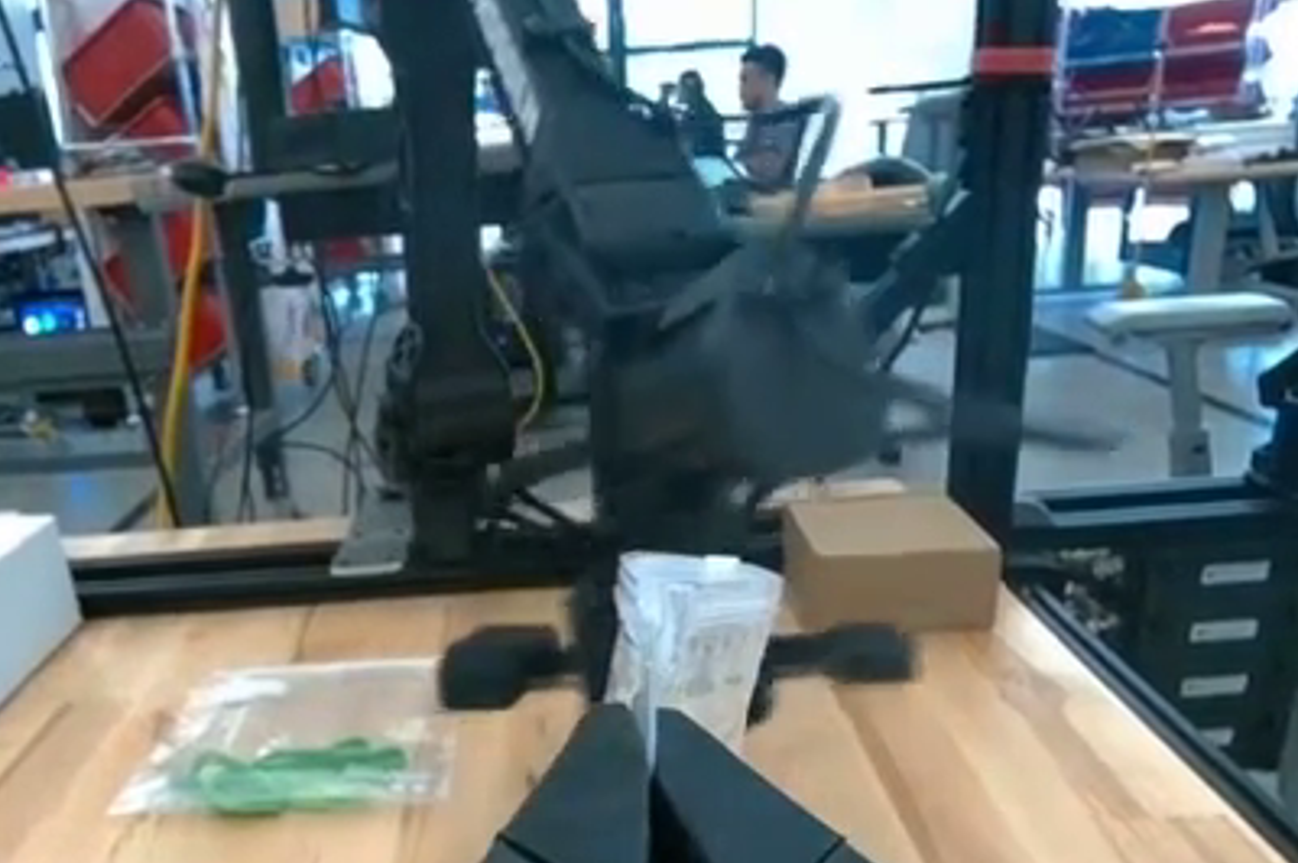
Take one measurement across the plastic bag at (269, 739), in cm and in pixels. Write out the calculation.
Real size ≈ 15.9 cm
Edge pixels: (157, 746), (448, 730)
Apparent size = √((448 − 157)² + (746 − 730)²) = 291 px
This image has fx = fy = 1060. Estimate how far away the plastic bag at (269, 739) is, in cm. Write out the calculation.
Depth = focal length × real size ÷ apparent size = 1060 × 15.9 ÷ 291 = 57.9 cm
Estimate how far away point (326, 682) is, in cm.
62.3
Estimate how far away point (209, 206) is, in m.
1.17
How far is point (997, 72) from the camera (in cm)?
60.9
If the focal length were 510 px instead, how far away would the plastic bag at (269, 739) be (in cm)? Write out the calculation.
Depth = focal length × real size ÷ apparent size = 510 × 15.9 ÷ 291 = 27.9 cm
